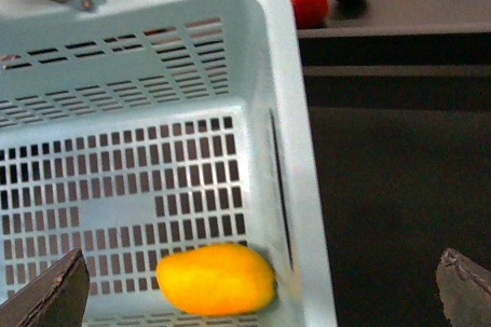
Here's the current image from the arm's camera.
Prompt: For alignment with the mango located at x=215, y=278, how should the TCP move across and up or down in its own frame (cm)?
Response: 1.1 cm to the left, then 20.6 cm down

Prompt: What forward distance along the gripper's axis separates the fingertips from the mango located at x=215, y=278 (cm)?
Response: Roughly 19.8 cm

